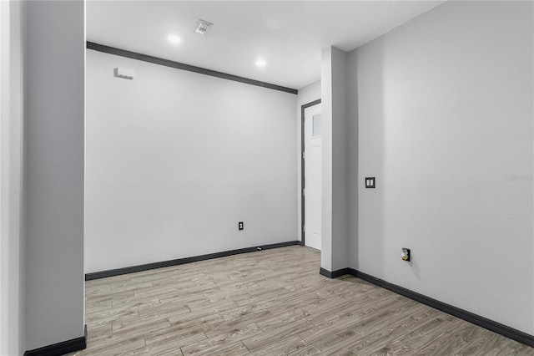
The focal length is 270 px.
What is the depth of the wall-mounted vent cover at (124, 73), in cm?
328.1
